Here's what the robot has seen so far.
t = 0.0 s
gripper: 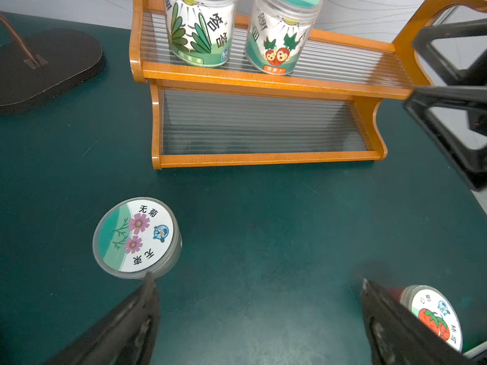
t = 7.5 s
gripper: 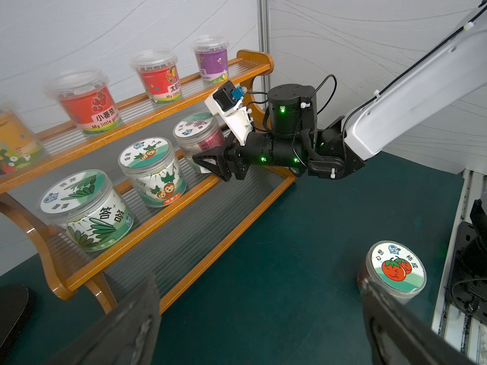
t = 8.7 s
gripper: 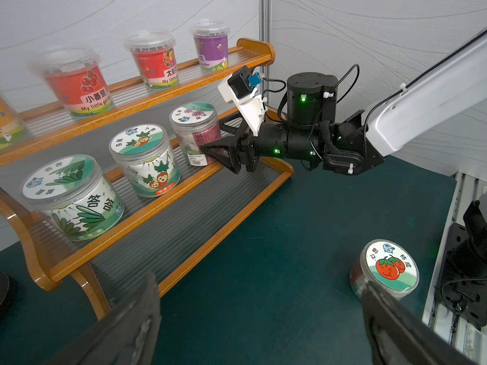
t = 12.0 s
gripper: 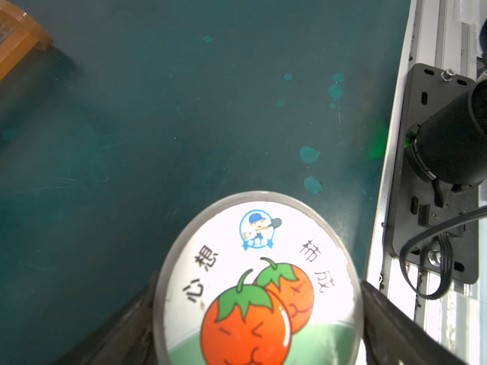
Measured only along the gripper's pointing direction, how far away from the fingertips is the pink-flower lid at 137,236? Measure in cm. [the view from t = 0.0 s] 11.2
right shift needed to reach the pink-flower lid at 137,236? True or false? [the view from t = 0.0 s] false
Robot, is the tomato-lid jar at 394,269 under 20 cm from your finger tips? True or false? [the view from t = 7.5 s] false
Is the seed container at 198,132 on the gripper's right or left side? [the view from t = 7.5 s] left
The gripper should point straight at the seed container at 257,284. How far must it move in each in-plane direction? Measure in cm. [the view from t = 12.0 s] 0.2 to the left, 1.5 up
